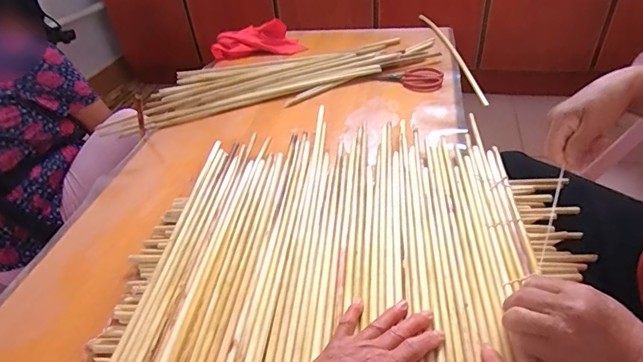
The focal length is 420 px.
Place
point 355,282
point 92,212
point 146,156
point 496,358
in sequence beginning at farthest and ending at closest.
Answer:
point 146,156
point 92,212
point 355,282
point 496,358

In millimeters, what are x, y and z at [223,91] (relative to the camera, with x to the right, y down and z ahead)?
(-204, -188, 882)

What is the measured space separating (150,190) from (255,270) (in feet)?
0.93

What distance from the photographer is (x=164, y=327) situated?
1.501ft

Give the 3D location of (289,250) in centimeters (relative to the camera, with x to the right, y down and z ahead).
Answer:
(-4.1, 8.8, 53.4)

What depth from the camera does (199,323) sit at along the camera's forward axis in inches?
17.94

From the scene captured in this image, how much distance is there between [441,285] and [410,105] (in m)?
0.43

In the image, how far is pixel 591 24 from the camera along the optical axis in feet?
4.66

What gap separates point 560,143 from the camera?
0.51 metres

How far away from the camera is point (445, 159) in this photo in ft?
2.14

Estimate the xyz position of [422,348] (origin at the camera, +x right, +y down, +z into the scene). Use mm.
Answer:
(96, 160, 404)

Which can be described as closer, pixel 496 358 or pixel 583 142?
pixel 496 358

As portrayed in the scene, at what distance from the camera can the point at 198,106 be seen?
33.87 inches

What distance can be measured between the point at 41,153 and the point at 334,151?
0.69 meters

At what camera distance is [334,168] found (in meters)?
0.65

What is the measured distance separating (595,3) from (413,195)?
126.2 centimetres

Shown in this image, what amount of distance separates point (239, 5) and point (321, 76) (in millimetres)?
887

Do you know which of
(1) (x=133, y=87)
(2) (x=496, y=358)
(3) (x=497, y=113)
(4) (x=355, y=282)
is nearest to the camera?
(2) (x=496, y=358)

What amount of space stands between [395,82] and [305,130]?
0.25m

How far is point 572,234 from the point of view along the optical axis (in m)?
0.54

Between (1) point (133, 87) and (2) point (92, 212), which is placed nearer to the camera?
(2) point (92, 212)

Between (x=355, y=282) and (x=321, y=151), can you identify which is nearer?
(x=355, y=282)

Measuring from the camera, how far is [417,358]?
0.40 meters
